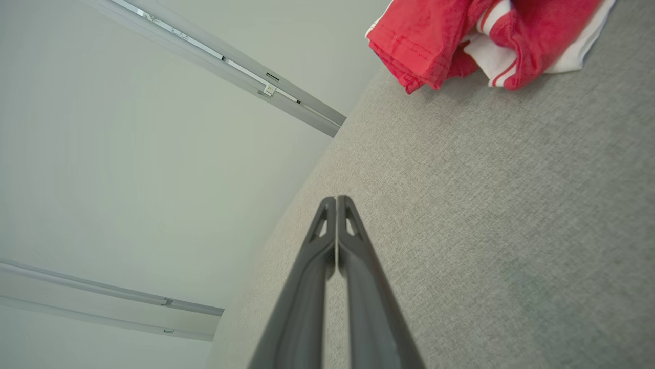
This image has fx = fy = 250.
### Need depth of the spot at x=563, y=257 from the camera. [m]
From the lens, the spot at x=563, y=257 is about 0.116 meters away.

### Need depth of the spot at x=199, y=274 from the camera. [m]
From the lens, the spot at x=199, y=274 is about 1.013 meters away.

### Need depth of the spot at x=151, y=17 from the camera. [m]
From the lens, the spot at x=151, y=17 is about 0.553 meters away.

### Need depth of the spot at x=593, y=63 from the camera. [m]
From the lens, the spot at x=593, y=63 is about 0.132 meters away.

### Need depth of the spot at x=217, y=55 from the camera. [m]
From the lens, the spot at x=217, y=55 is about 0.615 meters away.

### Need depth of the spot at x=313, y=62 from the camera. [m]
From the lens, the spot at x=313, y=62 is about 0.653 meters away.

